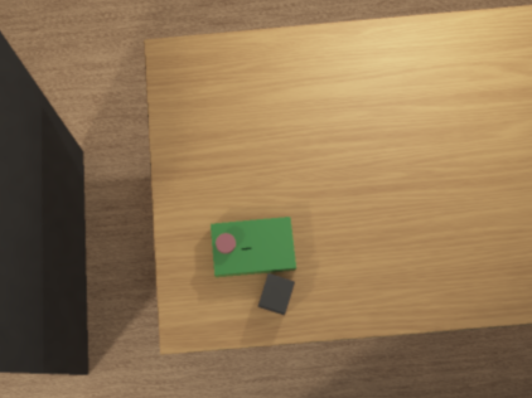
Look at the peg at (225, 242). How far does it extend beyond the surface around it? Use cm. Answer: About 1.4 centimetres.
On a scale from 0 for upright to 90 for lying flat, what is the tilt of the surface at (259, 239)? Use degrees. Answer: About 90°.
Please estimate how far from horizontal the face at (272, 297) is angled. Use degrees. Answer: About 0°.
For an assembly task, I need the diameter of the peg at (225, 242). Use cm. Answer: About 4.0 centimetres.
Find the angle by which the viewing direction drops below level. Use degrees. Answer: About 72°.
